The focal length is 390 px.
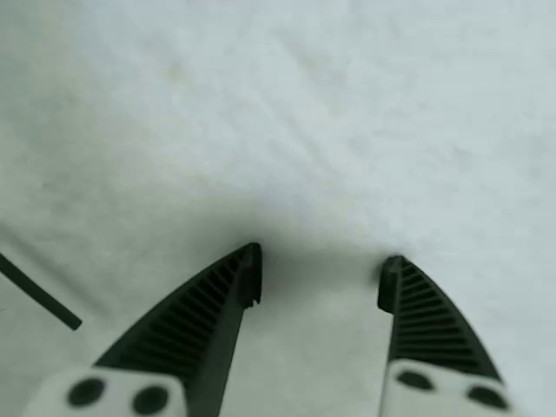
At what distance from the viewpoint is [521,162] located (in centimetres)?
10.7

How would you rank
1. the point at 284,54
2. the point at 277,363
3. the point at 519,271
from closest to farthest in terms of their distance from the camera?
the point at 284,54 → the point at 519,271 → the point at 277,363

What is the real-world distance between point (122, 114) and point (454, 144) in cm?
8.8

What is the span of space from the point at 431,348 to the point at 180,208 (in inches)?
2.98

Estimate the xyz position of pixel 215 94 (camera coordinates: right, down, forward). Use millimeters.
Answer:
(-15, -28, 101)

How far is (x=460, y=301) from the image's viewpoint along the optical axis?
0.418 ft

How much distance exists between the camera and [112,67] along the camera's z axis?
0.099m

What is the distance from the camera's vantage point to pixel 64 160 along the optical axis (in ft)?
0.365

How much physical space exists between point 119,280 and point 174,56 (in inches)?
2.95

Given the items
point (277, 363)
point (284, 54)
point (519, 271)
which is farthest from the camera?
point (277, 363)

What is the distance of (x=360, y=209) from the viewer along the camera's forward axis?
115 millimetres

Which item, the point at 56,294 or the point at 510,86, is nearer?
the point at 510,86

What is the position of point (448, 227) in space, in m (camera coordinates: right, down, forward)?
(0.051, 0.007, 0.116)

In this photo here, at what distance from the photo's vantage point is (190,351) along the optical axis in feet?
0.282

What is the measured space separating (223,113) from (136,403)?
0.069 m

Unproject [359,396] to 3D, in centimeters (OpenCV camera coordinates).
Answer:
(3.3, 7.4, 15.1)

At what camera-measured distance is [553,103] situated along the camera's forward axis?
10.0 centimetres

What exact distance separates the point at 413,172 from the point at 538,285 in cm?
5.7

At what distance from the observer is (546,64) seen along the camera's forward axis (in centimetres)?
9.6

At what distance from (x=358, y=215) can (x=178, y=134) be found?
0.184 ft

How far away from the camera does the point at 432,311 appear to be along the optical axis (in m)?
0.095

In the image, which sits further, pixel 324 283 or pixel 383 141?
pixel 324 283

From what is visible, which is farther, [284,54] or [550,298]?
[550,298]
